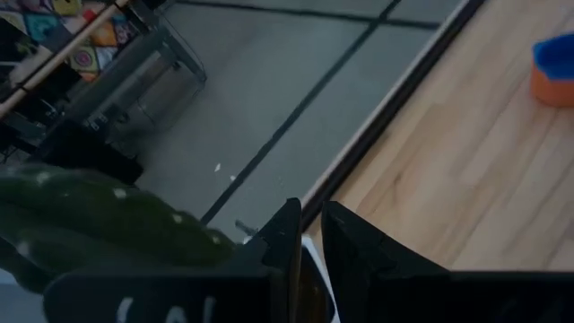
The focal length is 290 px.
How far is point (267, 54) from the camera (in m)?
2.380
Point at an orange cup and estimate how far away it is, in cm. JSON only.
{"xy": [553, 89], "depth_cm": 35.7}
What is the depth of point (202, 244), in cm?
16.8
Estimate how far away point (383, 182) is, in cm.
42.5
